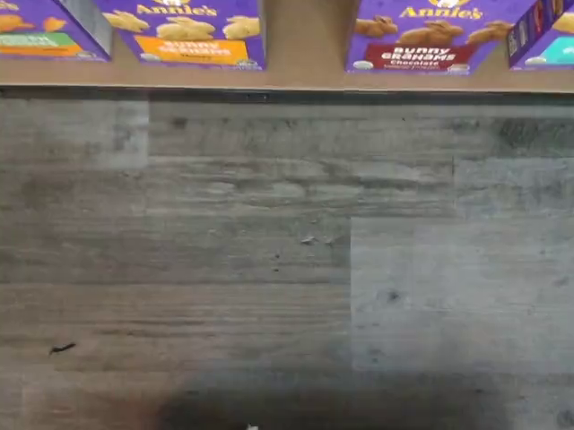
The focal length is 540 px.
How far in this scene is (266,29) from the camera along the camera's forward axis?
60.2 cm

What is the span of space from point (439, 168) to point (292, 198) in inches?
7.18

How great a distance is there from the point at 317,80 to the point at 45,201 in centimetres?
35.6

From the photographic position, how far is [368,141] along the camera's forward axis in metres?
0.66

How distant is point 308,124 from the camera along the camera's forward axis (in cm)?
66.5

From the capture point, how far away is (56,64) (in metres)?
0.60

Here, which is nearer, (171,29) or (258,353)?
(171,29)

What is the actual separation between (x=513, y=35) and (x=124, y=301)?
529 mm

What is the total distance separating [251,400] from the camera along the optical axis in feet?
2.09

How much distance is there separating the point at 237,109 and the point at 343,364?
33.4 centimetres

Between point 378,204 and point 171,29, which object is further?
point 378,204

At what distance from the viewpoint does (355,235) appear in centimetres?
65.3

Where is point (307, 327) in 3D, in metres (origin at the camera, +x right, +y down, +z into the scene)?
(0.015, 0.122, 0.644)

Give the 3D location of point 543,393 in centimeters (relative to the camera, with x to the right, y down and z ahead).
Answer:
(29.1, 19.8, 63.9)

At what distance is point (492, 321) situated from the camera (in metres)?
0.64

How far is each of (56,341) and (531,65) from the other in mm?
622

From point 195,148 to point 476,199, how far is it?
1.140 ft

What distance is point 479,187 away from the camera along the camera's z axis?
656mm

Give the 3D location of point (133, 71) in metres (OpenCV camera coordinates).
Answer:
(-0.178, -0.169, 0.599)

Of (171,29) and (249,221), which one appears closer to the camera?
(171,29)

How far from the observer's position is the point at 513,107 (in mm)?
664
